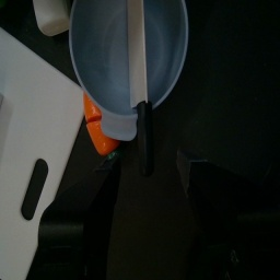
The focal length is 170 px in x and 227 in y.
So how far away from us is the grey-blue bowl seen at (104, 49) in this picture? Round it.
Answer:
roughly 22 cm
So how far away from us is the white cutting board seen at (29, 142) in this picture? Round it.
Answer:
roughly 25 cm
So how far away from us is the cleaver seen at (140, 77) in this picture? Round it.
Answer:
roughly 17 cm
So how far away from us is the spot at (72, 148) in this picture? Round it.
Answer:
roughly 24 cm
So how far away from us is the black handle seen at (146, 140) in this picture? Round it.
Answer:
roughly 16 cm
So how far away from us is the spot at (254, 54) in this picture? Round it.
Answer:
roughly 20 cm
